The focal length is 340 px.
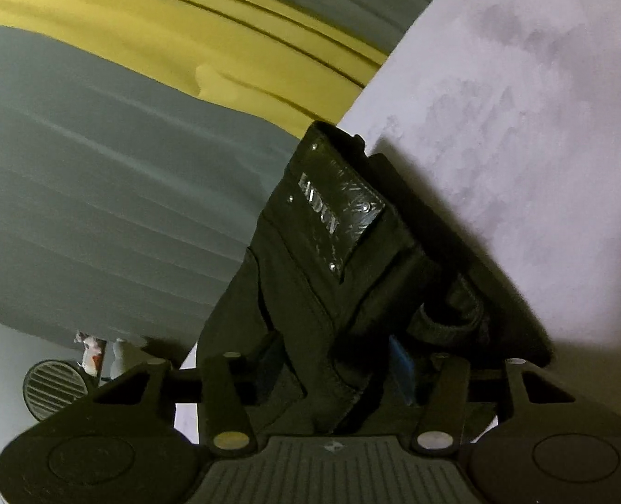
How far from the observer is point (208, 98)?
35.41 inches

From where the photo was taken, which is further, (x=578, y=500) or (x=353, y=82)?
(x=353, y=82)

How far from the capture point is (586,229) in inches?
4.53

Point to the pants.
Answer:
[320, 278]

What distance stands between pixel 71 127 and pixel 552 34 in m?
1.25

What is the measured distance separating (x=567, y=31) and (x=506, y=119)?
0.08m

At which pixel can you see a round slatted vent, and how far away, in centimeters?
(54, 389), 160.1 centimeters

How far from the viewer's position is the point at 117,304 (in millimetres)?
1484

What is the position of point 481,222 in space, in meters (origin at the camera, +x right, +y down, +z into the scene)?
(0.092, -0.017, 0.172)

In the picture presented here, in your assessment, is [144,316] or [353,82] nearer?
[353,82]

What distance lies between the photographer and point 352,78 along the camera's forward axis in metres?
0.93

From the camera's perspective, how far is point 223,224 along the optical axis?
1.24 metres

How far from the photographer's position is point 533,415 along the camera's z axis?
0.182 feet

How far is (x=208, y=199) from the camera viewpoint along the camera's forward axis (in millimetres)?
1156

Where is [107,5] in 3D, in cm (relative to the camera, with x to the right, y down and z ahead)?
(-60.1, -70.9, 68.2)

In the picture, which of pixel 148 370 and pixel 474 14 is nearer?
pixel 148 370

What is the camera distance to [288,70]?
87.9 centimetres

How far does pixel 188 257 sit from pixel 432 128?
124.0 centimetres

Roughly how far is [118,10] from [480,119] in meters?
1.04
